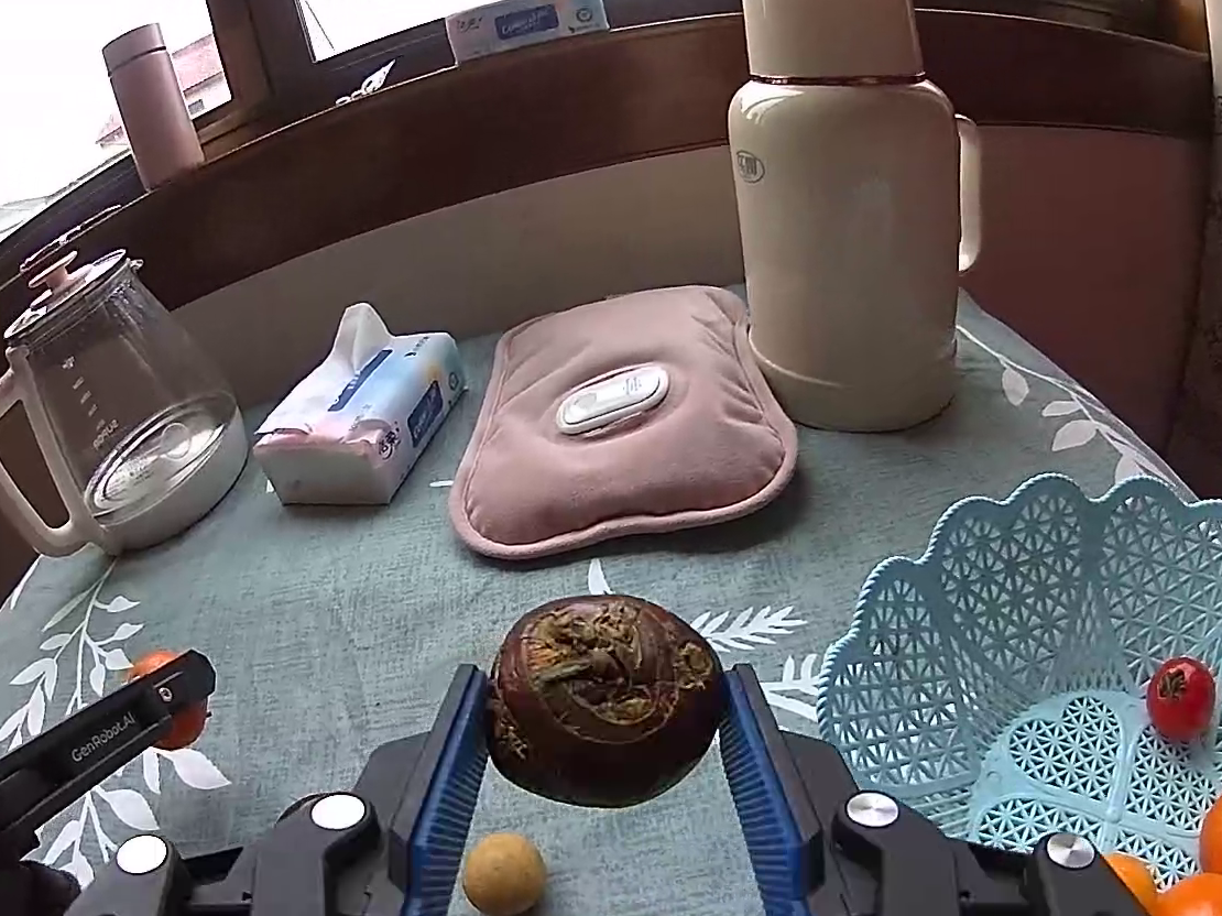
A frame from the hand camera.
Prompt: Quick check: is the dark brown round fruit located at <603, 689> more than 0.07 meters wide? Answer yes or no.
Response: No

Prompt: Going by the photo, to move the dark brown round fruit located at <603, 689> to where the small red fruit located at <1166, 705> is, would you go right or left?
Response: right

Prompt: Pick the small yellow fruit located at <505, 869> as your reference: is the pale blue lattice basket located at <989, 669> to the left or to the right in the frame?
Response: right

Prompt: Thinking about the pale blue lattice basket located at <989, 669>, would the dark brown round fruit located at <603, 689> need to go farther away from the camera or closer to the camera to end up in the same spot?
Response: farther

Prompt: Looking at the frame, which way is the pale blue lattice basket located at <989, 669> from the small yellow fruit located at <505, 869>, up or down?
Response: up

